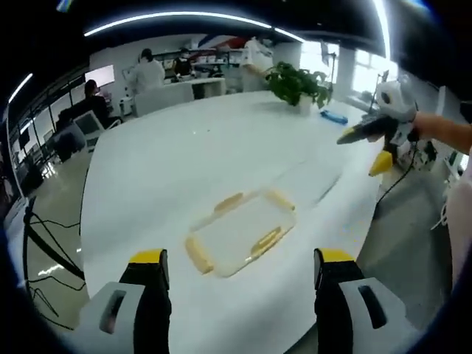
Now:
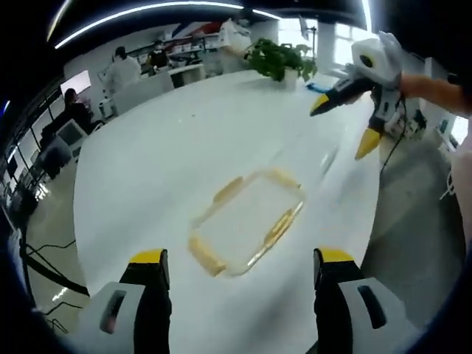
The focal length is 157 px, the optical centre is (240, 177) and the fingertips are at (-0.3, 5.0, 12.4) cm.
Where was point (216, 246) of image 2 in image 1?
[210, 250]
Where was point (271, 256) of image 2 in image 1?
[257, 265]
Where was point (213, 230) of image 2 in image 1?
[209, 235]
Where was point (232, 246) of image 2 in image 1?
[223, 251]
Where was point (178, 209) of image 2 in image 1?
[181, 213]
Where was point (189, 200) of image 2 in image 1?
[192, 207]
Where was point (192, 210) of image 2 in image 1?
[193, 216]
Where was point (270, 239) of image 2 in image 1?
[257, 250]
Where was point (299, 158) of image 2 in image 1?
[298, 183]
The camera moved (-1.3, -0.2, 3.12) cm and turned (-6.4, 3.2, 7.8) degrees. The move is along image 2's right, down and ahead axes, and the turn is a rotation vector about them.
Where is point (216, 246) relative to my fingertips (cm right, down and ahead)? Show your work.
In image 1: (210, 250)
Lens distortion: too large to triangulate
Depth by eye ≈ 20.4 cm
Right of the camera ≈ -3.4 cm
Down from the camera ≈ 9.9 cm
Offset = (right, down, depth) − fingertips = (-3.4, 9.9, 20.4) − (-0.3, 5.0, 12.4) = (-3.1, 4.9, 8.0) cm
Between the fingers? no
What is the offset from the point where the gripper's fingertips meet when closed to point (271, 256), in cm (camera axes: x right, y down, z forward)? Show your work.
In image 1: (257, 265)
Lens distortion: too large to triangulate
Depth by eye ≈ 19.2 cm
Right of the camera ≈ 4.2 cm
Down from the camera ≈ 10.8 cm
Offset = (right, down, depth) − fingertips = (4.2, 10.8, 19.2) − (-0.3, 5.0, 12.4) = (4.5, 5.8, 6.8) cm
Between the fingers? no
